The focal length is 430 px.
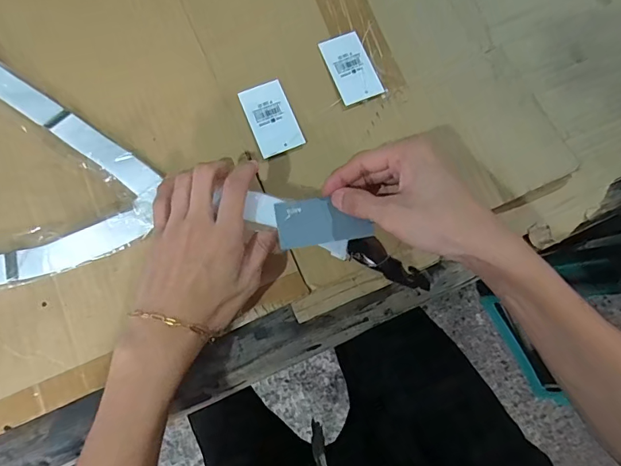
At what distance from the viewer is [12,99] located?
0.39 m

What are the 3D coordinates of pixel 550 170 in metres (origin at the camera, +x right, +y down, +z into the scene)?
(0.215, -0.056, 0.389)

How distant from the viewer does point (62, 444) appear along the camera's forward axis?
0.35m

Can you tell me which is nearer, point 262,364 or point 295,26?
point 262,364

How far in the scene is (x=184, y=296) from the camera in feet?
0.99

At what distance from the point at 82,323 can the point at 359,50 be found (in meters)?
0.35

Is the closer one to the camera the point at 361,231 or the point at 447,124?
the point at 361,231

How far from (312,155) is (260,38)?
129mm

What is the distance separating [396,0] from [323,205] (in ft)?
0.75

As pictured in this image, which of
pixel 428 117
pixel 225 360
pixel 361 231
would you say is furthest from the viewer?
pixel 428 117

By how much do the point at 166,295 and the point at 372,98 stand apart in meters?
0.25

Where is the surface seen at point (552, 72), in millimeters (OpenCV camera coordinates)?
(236, -157, 424)

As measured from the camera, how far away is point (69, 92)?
1.329 ft

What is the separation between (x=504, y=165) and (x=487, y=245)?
0.14 meters

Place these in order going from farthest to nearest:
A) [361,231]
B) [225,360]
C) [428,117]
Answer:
1. [428,117]
2. [225,360]
3. [361,231]

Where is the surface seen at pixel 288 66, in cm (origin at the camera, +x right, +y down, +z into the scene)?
(-2.1, -15.7, 40.9)

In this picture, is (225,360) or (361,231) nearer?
(361,231)

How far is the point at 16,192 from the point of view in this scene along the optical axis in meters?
0.39

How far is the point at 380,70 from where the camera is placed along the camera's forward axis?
0.41m

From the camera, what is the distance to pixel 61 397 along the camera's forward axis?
34.6 cm

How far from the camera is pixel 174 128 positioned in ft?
1.31

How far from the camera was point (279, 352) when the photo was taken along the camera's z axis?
1.209ft

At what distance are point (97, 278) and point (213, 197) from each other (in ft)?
0.44
